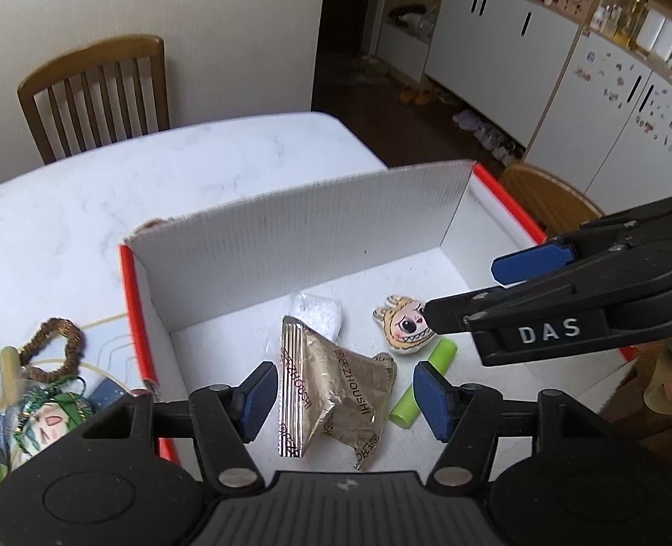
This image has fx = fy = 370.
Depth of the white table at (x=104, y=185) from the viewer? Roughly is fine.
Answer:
I'd estimate 15 inches.
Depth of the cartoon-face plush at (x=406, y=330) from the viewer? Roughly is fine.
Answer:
Maybe 10 inches.
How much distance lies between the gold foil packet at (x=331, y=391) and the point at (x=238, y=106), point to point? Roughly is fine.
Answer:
~46 inches
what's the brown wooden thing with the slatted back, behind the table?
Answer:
a wooden chair
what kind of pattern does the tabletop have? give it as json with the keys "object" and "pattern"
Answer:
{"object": "tabletop", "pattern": "marble-like veining"}
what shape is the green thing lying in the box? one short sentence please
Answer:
it's a short, straight cylinder, like a little stick.
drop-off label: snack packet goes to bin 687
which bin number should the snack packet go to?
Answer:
bin 687
